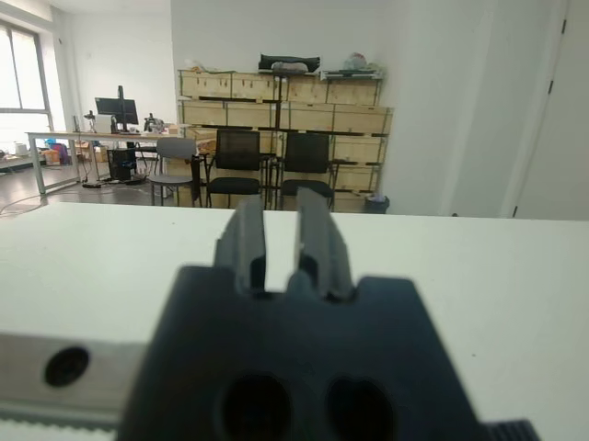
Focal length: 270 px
By how much does the camera's distance to the spot at pixel column 507, row 181 exceed its distance to the spot at pixel column 505, row 253? -> 5.2 feet
By how much does the camera's distance to the spot at pixel column 28, row 71 exceed its distance to the spot at pixel column 566, row 140? -> 7.6 feet
By how much does the camera's distance to the spot at pixel column 517, row 41 exceed its distance to the spot at pixel column 540, row 337? -> 4.9 feet
what is distance of the spot at pixel column 235, row 47 to the camera -> 8.6 feet
